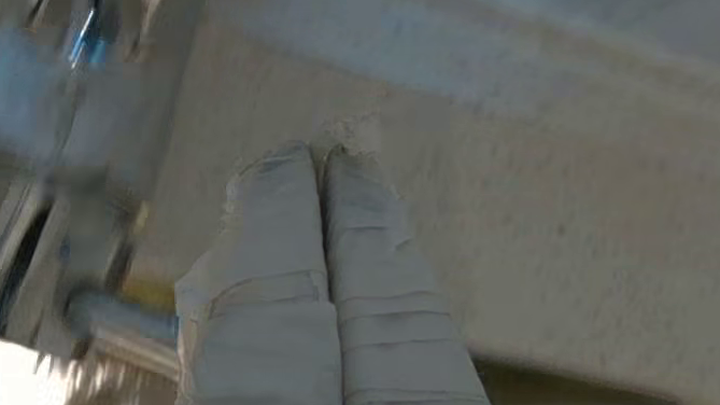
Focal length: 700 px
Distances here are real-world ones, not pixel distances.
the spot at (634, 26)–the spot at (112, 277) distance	188 mm.
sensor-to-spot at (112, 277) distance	141 mm.
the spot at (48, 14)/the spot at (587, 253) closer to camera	The spot at (48, 14).
